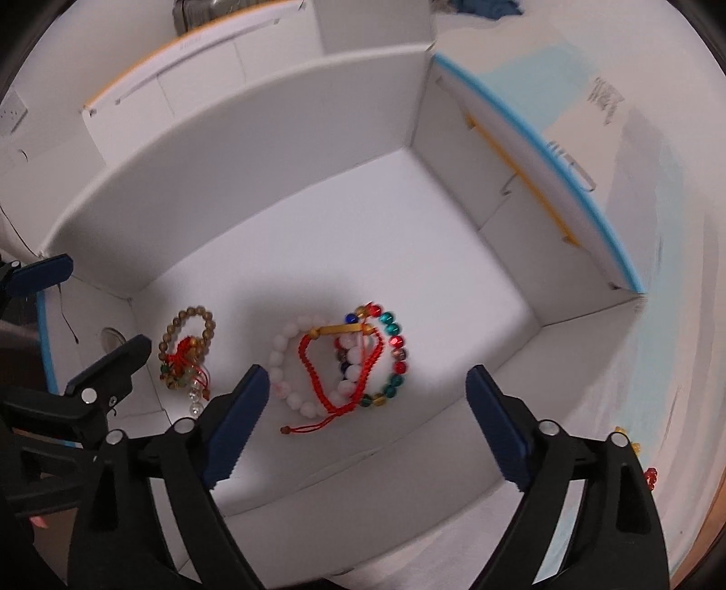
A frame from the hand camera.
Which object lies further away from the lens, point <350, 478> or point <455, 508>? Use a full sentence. Comparing point <455, 508> and point <350, 478>, the more distant object is point <350, 478>.
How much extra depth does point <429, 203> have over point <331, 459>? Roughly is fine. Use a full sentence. The difference in camera distance, point <429, 203> minus point <331, 459>, is 0.06 metres.
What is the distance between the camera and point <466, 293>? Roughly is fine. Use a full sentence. Point <466, 293> sits 0.21 metres from the camera.
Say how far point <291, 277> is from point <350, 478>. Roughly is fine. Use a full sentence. The distance from point <291, 277> to point <350, 478> is 0.15 metres.
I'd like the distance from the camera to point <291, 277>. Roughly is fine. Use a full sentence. Relative to the camera, point <291, 277> sits at a depth of 0.21 metres.
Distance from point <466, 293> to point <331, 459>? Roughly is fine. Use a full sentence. The Euclidean distance from point <331, 459> to point <466, 293> measures 0.16 metres.
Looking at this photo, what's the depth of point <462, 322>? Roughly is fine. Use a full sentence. In this image, the depth of point <462, 322> is roughly 0.21 metres.
